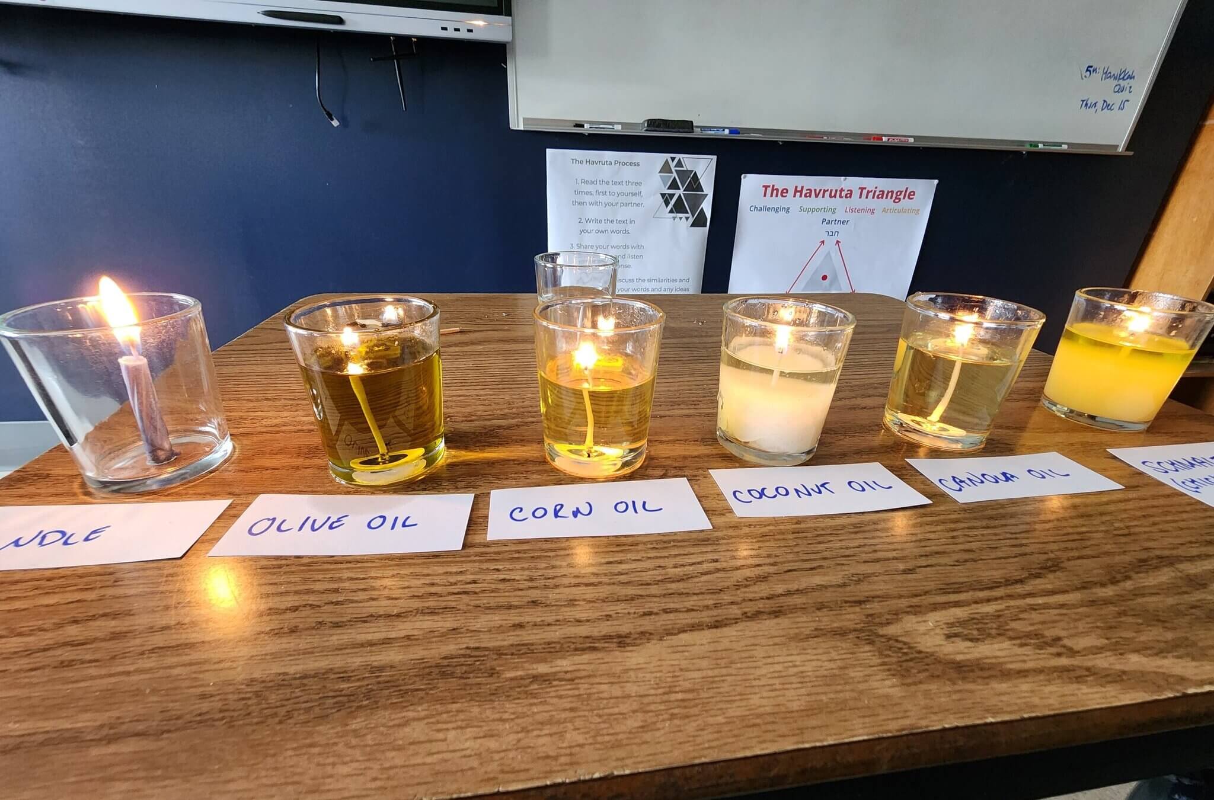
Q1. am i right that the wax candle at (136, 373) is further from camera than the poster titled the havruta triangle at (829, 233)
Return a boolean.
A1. false

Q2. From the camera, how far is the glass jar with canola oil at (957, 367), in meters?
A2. Roughly 0.275 m.

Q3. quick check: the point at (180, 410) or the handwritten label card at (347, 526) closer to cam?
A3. The handwritten label card at (347, 526) is closer.

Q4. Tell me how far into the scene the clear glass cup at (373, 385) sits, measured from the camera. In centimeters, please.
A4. About 23.3 cm.

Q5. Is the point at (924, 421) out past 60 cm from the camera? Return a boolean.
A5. false

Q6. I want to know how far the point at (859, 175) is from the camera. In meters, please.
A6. Roughly 0.908 m from the viewpoint.

